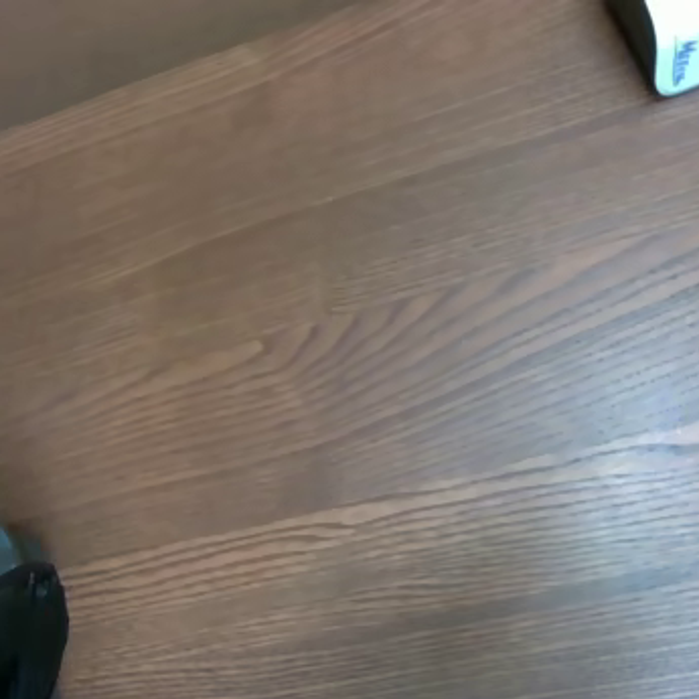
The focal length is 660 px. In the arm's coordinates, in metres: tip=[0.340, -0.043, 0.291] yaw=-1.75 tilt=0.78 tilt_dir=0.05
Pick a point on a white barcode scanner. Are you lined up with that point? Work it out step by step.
White barcode scanner: at (695, 39)
Where the gripper would land, going straight down: (509, 578)
Offset right in the image: about 0.125 m
Offset up in the image: about 0.308 m
Image right, in the arm's axes = (cos(yaw), sin(yaw)) = (cos(-1.75), sin(-1.75)) = (-0.178, -0.984)
Image up, in the arm's axes = (-sin(yaw), cos(yaw)) = (0.984, -0.178)
Move = offset right * image right + offset up * image up = 0.125 * (-0.178, -0.984) + 0.308 * (0.984, -0.178) = (0.281, -0.178) m
Target = tip + move = (0.340, -0.043) + (0.281, -0.178) = (0.621, -0.221) m
Length of the move = sqrt(0.281^2 + (-0.178)^2) = 0.333 m
Lined up (within 0.02 m)? 0.333 >= 0.02, so no
